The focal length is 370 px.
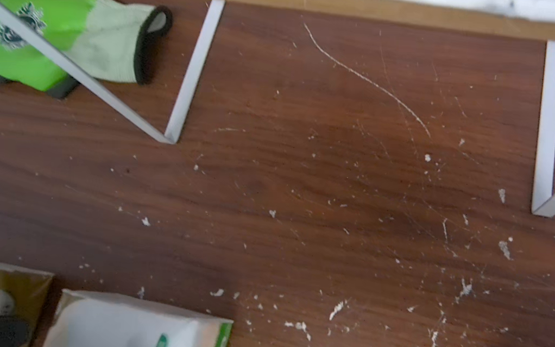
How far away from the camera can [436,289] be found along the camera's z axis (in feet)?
0.756

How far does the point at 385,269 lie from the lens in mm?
245

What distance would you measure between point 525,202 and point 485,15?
187 millimetres

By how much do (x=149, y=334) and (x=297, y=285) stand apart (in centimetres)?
9.7

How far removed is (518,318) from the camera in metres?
0.209

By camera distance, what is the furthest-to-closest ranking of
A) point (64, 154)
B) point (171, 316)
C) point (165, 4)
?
point (165, 4)
point (64, 154)
point (171, 316)

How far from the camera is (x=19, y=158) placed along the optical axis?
0.366 m

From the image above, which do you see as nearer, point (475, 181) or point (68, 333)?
point (68, 333)

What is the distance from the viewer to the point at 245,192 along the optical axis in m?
0.296

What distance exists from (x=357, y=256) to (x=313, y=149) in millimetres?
88

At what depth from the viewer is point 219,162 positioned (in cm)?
31.2

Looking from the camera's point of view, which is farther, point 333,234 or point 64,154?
point 64,154

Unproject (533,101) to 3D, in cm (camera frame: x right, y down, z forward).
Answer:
(19.9, -5.3, 25.8)

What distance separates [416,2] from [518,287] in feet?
0.657

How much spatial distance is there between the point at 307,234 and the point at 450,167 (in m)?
0.118

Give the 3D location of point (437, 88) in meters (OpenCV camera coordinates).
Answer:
(0.131, -0.064, 0.284)

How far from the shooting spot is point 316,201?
0.909 ft

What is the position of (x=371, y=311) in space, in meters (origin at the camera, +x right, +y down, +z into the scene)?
(0.065, 0.089, 0.237)

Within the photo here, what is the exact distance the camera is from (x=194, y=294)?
27.6 centimetres

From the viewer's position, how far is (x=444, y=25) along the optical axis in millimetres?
112

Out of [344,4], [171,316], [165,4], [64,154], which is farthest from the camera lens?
[165,4]

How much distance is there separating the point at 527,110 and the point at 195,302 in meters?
0.284

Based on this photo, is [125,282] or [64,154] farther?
[64,154]
